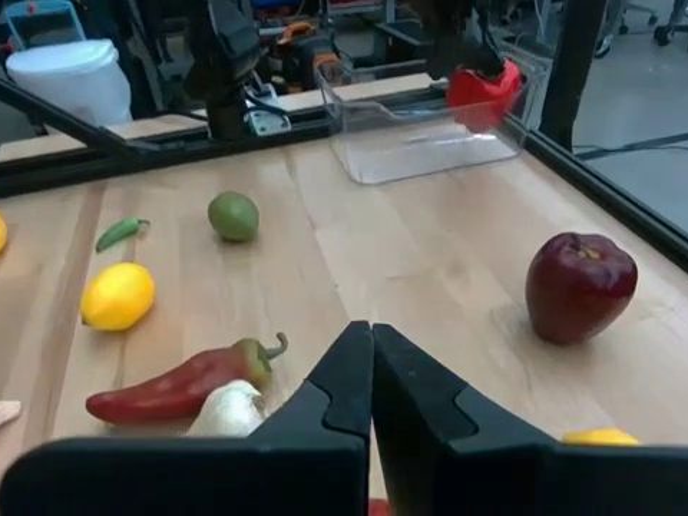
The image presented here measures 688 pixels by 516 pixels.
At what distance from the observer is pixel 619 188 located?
1.641 feet

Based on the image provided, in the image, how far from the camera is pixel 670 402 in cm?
32.3

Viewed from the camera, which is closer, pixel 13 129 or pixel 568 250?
pixel 568 250

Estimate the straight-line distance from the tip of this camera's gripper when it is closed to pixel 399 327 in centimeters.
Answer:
28.4

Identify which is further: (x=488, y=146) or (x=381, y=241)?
(x=488, y=146)

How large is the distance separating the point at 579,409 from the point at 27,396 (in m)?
0.407

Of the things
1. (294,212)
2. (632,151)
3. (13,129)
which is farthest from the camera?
(13,129)

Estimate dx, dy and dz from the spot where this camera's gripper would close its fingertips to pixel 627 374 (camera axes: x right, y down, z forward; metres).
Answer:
(0.198, 0.066, 0.233)

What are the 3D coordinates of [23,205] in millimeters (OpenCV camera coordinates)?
(-404, -66, 574)

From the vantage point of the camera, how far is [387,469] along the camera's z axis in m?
0.087

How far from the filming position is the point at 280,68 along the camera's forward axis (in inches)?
81.55

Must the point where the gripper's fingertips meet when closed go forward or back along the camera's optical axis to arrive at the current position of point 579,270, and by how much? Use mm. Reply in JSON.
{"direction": "forward", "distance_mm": 210}

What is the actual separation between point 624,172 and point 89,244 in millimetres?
2304

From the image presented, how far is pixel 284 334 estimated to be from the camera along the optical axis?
1.164 ft

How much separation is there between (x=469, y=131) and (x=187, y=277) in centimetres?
36.2

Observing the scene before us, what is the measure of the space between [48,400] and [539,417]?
360mm

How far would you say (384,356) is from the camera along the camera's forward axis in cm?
8.7

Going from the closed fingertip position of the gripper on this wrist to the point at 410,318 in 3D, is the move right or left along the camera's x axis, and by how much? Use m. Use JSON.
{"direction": "right", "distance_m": 0.048}

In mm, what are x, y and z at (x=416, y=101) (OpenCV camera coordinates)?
(111, -241, 720)

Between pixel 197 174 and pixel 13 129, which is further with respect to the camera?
pixel 13 129

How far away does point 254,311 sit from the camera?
0.410 metres

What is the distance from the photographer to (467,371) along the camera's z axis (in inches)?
13.80

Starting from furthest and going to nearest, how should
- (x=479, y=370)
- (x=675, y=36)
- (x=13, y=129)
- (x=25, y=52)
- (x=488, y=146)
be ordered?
(x=675, y=36), (x=13, y=129), (x=25, y=52), (x=488, y=146), (x=479, y=370)

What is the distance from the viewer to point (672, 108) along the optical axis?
8.661ft

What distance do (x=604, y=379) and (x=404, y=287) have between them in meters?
0.169

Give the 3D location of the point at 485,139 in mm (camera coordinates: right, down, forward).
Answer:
(171, -143, 569)

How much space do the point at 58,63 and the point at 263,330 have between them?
216.2cm
